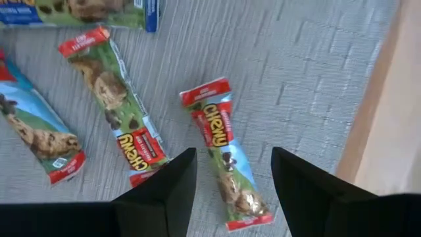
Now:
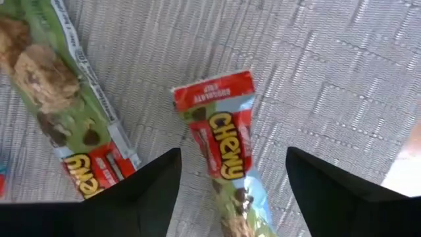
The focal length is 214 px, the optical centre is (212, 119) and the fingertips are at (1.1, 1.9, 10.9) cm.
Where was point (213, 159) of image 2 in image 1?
[207, 135]
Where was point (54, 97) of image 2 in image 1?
[114, 100]
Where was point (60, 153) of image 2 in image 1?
[115, 133]
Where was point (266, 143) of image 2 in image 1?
[246, 127]
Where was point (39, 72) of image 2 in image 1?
[106, 86]
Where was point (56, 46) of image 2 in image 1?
[114, 72]
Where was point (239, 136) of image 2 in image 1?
[222, 118]
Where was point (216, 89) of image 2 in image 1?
[207, 91]
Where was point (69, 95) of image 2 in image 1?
[121, 99]
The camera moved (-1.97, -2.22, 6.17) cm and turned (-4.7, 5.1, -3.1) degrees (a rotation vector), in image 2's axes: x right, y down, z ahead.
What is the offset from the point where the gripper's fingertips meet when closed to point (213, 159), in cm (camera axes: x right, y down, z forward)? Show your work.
Same point in image 1: (207, 135)
Lens distortion: small
With the camera's turn undone = (207, 135) rotated by (4.7, -5.1, 3.1) degrees = (188, 117)
Parallax in y = 117 − 159 = -42 px
Pixels from centre = 117 − 119 = -2 px
Depth = (focal length × move down − pixels from centre × move ahead) / parallax = (214 × (-2.22) − (-2) × 6.17) / (-42) = (-475.08 − (-12.34)) / (-42) = -462.74 / (-42) = 11.0 cm
Right of the camera = (x − centre x) × depth / focal length = (213 − 212) × 11.0 / 214 = 0.1 cm
Down from the camera = (y − centre y) × depth / focal length = (159 − 119) × 11.0 / 214 = 2.1 cm
From the fingertips = (right, down, depth) − fingertips = (0.1, 2.1, 11.0) − (1.1, 1.9, 10.9) = (-1.0, 0.2, 0.1) cm
Between the fingers? yes
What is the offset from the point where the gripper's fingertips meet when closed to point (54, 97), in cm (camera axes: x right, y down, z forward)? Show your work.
Same point in image 1: (114, 100)
Lens distortion: small
With the camera's turn undone = (114, 100) rotated by (4.7, -5.1, 3.1) degrees = (90, 75)
Parallax in x = 90 − 54 = 36 px
Pixels from centre = 90 − 212 = -122 px
Depth = (focal length × move right − pixels from centre × move ahead) / parallax = (214 × (-1.97) − (-122) × 6.17) / 36 = (-421.58 − (-752.74)) / 36 = 331.16 / 36 = 9.2 cm
Right of the camera = (x − centre x) × depth / focal length = (54 − 212) × 9.2 / 214 = -6.8 cm
Down from the camera = (y − centre y) × depth / focal length = (97 − 119) × 9.2 / 214 = -0.9 cm
From the fingertips = (right, down, depth) − fingertips = (-6.8, -0.9, 9.2) − (1.1, 1.9, 10.9) = (-7.9, -2.8, -1.7) cm
Between the fingers? no
